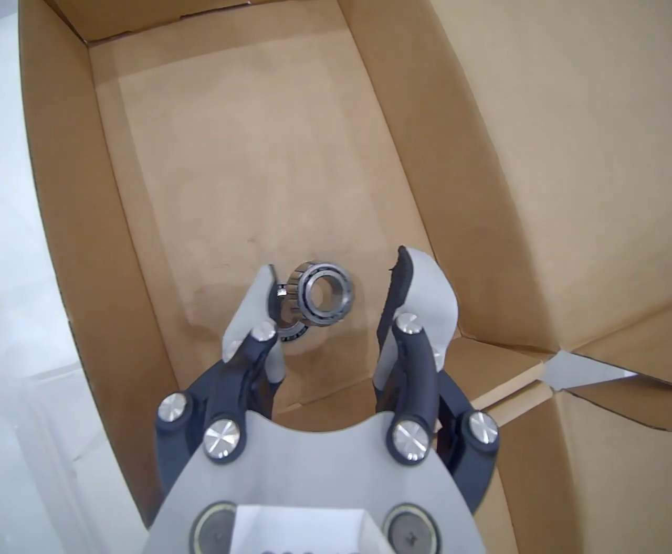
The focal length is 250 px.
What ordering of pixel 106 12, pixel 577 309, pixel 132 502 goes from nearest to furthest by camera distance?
pixel 132 502, pixel 577 309, pixel 106 12

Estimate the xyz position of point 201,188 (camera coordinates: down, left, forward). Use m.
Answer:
(-0.053, 0.086, 0.168)

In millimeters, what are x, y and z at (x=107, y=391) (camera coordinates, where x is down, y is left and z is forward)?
(56, 99, 107)

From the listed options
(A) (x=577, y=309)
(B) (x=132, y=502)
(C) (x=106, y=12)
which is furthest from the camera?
(C) (x=106, y=12)

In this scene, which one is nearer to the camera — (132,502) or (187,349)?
(132,502)

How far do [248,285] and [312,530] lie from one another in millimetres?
139

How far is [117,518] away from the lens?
5.80 inches

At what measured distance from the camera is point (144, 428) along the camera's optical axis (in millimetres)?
119

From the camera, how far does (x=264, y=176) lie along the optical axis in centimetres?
17.3

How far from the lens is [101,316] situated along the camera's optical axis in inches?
4.63

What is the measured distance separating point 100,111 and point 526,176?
0.272 meters

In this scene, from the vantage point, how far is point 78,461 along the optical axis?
0.486 ft

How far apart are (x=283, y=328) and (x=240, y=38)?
21.1cm

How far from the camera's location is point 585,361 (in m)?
0.116

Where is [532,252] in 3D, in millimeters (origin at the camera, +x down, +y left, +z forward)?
(-7, -104, 123)

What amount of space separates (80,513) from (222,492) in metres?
0.200

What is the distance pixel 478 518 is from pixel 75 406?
0.297 meters

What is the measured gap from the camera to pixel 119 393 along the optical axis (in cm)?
11.2

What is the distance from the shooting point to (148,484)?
0.351 feet

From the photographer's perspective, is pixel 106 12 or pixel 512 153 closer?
pixel 512 153

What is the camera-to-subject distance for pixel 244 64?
0.176 meters

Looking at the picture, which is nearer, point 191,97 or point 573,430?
point 573,430

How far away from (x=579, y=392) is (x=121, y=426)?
21.9 cm
